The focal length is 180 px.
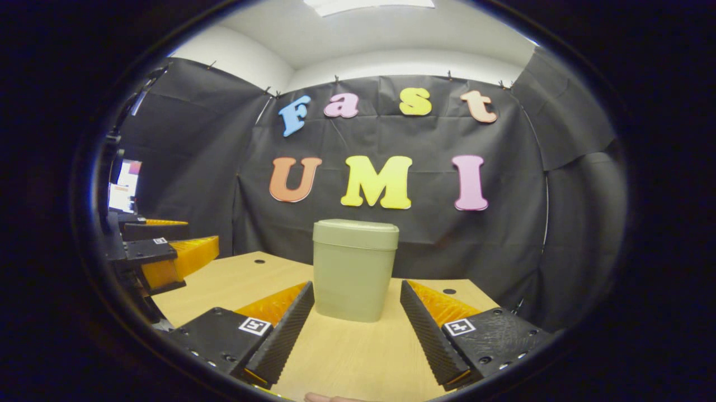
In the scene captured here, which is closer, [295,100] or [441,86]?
[441,86]

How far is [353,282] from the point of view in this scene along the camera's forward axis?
0.38m

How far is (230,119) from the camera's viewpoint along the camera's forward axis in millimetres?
768

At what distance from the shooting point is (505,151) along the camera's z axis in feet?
2.08

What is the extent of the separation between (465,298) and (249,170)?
1374 millimetres

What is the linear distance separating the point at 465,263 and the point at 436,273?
0.15 meters

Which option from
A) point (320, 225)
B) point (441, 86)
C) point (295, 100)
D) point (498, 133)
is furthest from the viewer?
point (295, 100)

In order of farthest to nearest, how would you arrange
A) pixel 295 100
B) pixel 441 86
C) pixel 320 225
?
1. pixel 295 100
2. pixel 441 86
3. pixel 320 225

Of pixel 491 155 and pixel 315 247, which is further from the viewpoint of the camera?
pixel 491 155

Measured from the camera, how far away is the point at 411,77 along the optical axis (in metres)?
0.84

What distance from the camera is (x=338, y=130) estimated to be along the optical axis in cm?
96.8

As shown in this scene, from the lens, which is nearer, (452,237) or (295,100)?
(452,237)

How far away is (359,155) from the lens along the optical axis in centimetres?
92.4

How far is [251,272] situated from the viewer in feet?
2.04

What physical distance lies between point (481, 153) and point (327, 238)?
2.715ft

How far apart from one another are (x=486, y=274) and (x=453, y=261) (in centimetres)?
21.1

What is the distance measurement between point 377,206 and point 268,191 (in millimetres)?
644

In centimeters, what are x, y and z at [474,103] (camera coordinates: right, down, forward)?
(66.4, -68.3, 69.9)

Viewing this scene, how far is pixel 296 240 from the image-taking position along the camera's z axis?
2.997 feet

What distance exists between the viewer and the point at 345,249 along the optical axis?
1.243 ft

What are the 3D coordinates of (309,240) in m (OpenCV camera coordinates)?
(-0.269, 0.199, 0.904)

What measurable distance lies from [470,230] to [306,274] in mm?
773

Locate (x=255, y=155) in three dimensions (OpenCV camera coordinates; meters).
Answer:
(-0.682, -0.385, 0.983)
